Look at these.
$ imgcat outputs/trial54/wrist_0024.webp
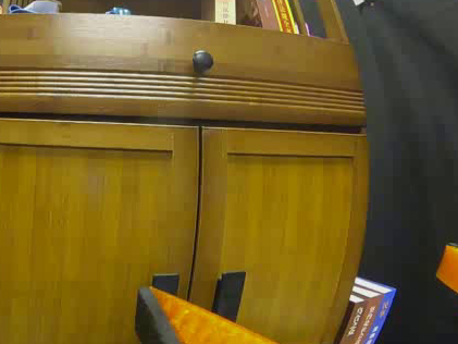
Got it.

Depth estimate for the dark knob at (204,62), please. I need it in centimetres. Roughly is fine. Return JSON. {"result_cm": 43}
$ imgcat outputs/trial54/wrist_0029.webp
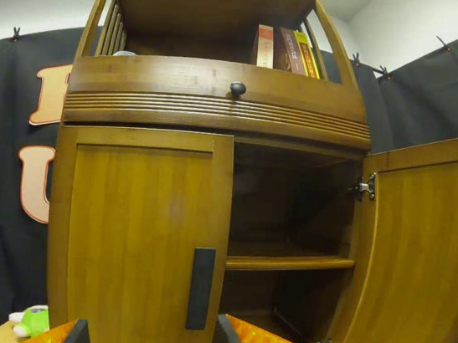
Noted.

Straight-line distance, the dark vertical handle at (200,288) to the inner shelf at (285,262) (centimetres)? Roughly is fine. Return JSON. {"result_cm": 19}
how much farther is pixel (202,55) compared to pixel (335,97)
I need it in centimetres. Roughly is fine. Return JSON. {"result_cm": 44}
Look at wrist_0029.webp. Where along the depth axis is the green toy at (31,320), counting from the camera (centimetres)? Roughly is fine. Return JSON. {"result_cm": 47}
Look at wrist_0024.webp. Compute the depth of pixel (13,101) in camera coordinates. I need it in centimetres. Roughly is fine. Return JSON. {"result_cm": 36}
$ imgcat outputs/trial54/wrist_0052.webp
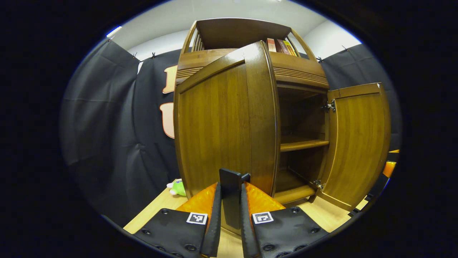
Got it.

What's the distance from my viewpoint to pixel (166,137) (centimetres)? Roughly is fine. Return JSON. {"result_cm": 89}
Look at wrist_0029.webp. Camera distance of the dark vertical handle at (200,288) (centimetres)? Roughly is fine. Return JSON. {"result_cm": 36}
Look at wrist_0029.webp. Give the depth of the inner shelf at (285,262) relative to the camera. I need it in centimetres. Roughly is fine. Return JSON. {"result_cm": 47}
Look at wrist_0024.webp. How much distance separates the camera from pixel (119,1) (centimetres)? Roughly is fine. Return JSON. {"result_cm": 85}
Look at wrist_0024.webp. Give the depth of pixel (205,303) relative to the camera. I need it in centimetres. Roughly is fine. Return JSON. {"result_cm": 44}
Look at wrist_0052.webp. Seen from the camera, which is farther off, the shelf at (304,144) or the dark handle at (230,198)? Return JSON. {"result": "shelf"}
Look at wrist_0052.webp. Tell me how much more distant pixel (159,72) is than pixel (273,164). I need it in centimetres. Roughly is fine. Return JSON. {"result_cm": 70}
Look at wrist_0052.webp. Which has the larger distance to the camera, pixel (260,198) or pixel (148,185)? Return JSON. {"result": "pixel (148,185)"}
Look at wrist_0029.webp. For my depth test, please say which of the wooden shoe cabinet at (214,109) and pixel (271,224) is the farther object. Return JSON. {"result": "pixel (271,224)"}
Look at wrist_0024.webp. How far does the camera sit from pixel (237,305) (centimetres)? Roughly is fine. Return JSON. {"result_cm": 42}
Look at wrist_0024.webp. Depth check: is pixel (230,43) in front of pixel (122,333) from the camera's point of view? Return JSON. {"result": false}
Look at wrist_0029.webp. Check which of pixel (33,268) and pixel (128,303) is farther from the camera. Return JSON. {"result": "pixel (33,268)"}
